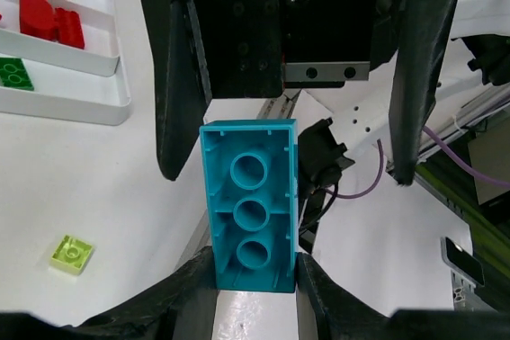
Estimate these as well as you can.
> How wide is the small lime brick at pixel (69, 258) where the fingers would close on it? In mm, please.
36 mm
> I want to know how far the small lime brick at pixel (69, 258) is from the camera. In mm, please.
373 mm
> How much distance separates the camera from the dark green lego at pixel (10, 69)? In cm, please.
43.2 cm
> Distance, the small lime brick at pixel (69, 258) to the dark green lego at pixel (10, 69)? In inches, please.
10.1 in
